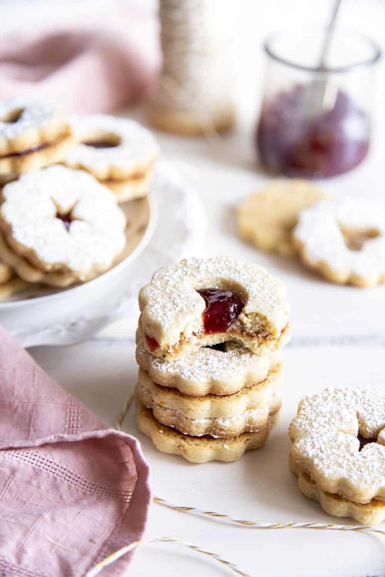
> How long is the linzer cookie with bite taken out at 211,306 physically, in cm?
It measures roughly 5.6 centimetres.
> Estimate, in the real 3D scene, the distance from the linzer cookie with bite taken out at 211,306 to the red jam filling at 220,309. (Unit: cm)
It's about 0.3 centimetres.
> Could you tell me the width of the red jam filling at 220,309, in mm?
Approximately 16 millimetres.
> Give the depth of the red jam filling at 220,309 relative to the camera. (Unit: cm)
Estimated at 37.7 centimetres.
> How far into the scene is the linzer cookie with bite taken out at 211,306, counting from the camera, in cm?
37.8 centimetres or so.
